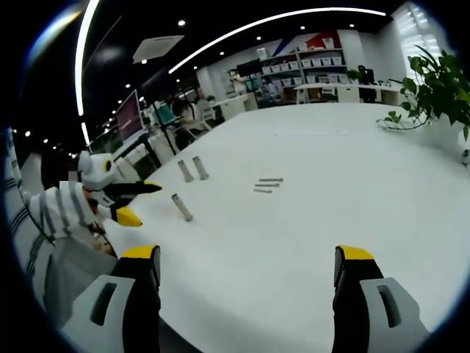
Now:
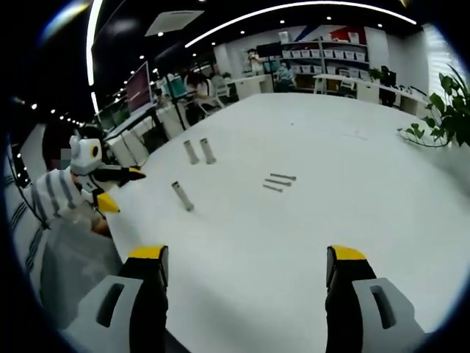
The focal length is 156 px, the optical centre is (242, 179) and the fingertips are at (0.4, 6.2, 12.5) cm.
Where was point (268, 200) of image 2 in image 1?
[259, 204]
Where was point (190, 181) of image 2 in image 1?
[187, 196]
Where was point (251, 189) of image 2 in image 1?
[243, 196]
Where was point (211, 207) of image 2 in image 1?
[209, 217]
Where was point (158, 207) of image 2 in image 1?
[160, 221]
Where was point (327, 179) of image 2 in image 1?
[312, 176]
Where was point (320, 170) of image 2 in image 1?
[305, 170]
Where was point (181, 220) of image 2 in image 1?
[182, 230]
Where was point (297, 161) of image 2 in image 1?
[283, 165]
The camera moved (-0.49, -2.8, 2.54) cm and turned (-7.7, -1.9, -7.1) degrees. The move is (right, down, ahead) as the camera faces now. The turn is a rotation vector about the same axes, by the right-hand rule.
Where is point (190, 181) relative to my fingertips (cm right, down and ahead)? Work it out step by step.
In image 1: (187, 196)
Lens distortion: too large to triangulate
Estimated depth ~ 35.0 cm
Right of the camera ~ -12.2 cm
Down from the camera ~ 0.3 cm
Offset = (right, down, depth) - fingertips = (-12.2, 0.3, 35.0) - (0.4, 6.2, 12.5) = (-12.6, -5.9, 22.5) cm
Between the fingers? no
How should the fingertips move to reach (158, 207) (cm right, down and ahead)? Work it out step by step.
In image 1: (160, 221)
Lens distortion: too large to triangulate
Estimated depth ~ 30.4 cm
Right of the camera ~ -18.4 cm
Down from the camera ~ 6.0 cm
Offset = (right, down, depth) - fingertips = (-18.4, 6.0, 30.4) - (0.4, 6.2, 12.5) = (-18.8, -0.2, 17.9) cm
Between the fingers? no
